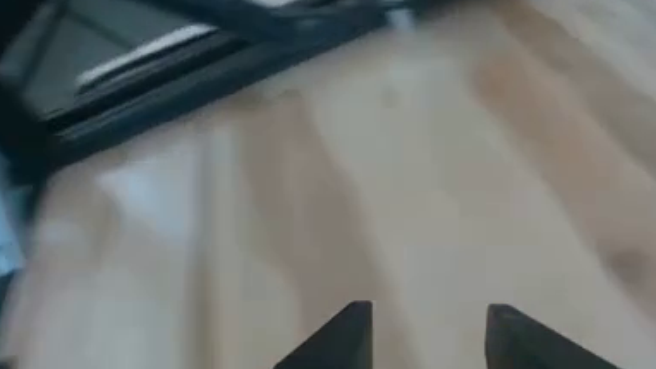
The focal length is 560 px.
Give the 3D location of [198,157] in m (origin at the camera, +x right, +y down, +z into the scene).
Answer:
(-0.091, -0.019, 0.408)

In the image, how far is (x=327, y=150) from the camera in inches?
14.02

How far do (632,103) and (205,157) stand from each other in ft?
0.905

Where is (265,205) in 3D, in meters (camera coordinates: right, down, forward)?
(-0.037, 0.013, 0.338)

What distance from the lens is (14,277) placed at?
384 mm

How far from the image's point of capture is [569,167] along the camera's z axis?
268 mm

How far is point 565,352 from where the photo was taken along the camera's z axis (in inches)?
3.03

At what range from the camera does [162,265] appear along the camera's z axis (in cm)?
33.5

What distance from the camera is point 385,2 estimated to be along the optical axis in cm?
43.1

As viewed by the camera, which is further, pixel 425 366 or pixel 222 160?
pixel 222 160

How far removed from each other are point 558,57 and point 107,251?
30.8 cm

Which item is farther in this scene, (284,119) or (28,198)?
(28,198)

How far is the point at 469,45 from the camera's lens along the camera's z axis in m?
0.383

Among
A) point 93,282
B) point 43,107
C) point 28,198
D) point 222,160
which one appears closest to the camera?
point 93,282

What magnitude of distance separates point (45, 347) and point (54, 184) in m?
0.178

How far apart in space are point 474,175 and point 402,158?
0.048 meters

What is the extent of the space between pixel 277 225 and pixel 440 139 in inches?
4.18

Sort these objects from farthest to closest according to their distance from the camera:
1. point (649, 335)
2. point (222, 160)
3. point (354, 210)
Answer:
point (222, 160)
point (354, 210)
point (649, 335)

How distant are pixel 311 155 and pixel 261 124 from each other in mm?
68

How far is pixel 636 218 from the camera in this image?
0.760 feet

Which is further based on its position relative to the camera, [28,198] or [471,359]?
[28,198]

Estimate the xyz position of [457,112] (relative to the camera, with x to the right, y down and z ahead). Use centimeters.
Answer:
(7.9, -4.3, 33.4)

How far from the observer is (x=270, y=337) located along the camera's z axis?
263 millimetres
